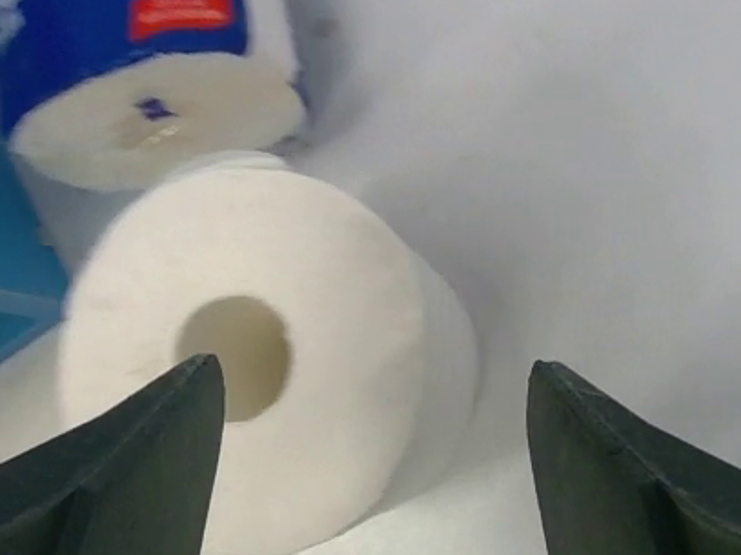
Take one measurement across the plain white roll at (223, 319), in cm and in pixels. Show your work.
Real size ≈ 10.9 cm
Edges: (116, 218), (391, 478)
Size in pixels = √((391 - 116)² + (478 - 218)²) = 378 px
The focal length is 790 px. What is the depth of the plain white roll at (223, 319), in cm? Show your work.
Depth = focal length · real size / size in pixels = 790 · 10.9 / 378 = 22.8 cm
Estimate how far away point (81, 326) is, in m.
0.228
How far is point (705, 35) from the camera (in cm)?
30.1
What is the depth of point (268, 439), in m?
0.211
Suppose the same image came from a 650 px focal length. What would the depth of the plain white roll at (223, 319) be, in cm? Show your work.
Depth = focal length · real size / size in pixels = 650 · 10.9 / 378 = 18.7 cm
